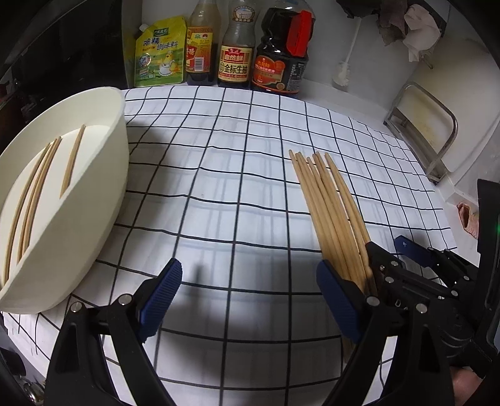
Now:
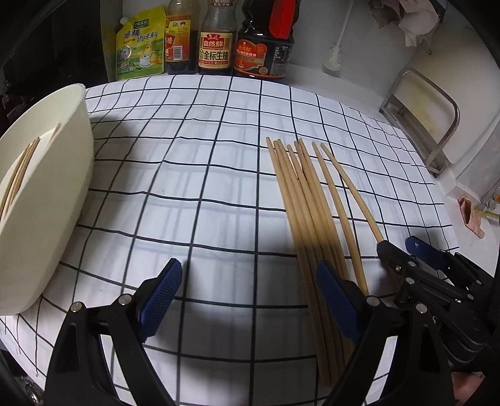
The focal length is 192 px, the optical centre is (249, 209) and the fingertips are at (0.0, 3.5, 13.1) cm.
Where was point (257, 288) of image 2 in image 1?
[291, 278]
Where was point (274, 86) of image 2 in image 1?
[291, 101]
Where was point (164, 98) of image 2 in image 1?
[190, 108]
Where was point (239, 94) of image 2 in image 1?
[260, 108]
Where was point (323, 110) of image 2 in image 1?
[334, 124]
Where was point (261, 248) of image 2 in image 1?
[293, 245]
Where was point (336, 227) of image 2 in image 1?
[351, 229]
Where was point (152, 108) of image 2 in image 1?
[179, 116]
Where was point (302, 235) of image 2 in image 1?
[325, 235]
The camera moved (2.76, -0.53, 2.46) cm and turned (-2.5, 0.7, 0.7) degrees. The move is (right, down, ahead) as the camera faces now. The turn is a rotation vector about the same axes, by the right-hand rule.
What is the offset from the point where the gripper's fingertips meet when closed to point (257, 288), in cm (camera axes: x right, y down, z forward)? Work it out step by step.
Same point in image 1: (291, 278)
Lens distortion: too large to triangulate
Estimated depth ≈ 12.4 cm
Right of the camera ≈ 0.5 cm
Down from the camera ≈ 5.4 cm
Offset = (right, down, depth) − fingertips = (0.5, 5.4, 12.4) − (0.0, 3.5, 13.1) = (0.5, 1.9, -0.7) cm
Between the fingers? maybe
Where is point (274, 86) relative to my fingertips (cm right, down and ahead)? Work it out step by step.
Same point in image 1: (291, 101)
Lens distortion: too large to triangulate
Estimated depth ≈ 25.8 cm
Right of the camera ≈ 4.0 cm
Down from the camera ≈ -19.7 cm
Offset = (right, down, depth) − fingertips = (4.0, -19.7, 25.8) − (0.0, 3.5, 13.1) = (4.0, -23.2, 12.7) cm
Between the fingers? no
